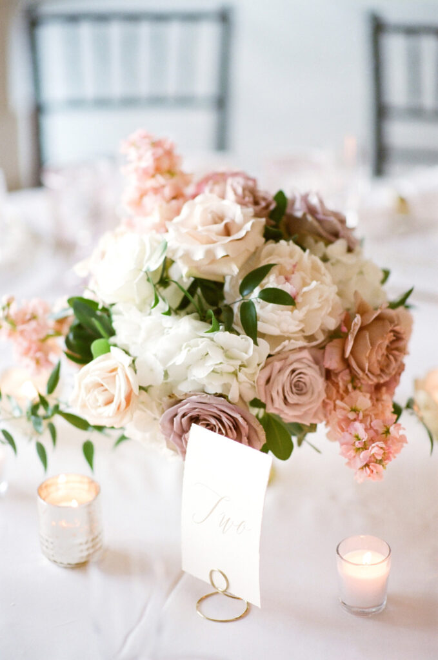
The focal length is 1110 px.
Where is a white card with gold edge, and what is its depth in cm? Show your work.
Location: (223, 510)
Edges: (217, 434), (231, 592)
Span in the image = √((231 − 217)² + (592 − 434)²) = 159 px
True span ≈ 12.2 cm
Depth = focal length × true span ÷ span in the image = 1110 × 12.2 ÷ 159 = 85.2 cm
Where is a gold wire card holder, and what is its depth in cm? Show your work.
Location: (222, 593)
Edges: (209, 573), (231, 621)
Span in the image = √((231 − 209)² + (621 − 573)²) = 53 px
True span ≈ 4.2 cm
Depth = focal length × true span ÷ span in the image = 1110 × 4.2 ÷ 53 = 88.0 cm
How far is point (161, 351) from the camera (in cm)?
84.4
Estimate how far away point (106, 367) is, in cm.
86.0
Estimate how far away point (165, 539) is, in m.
0.97
